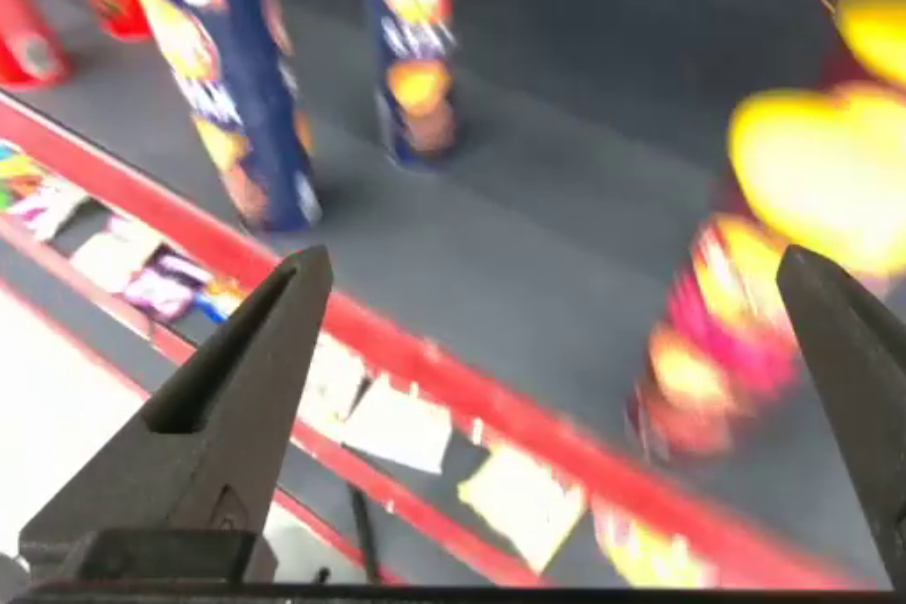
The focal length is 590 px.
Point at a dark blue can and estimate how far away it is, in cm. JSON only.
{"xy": [211, 7], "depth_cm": 30.5}
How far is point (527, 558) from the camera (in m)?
0.696
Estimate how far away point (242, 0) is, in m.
0.310
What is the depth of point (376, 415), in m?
0.787
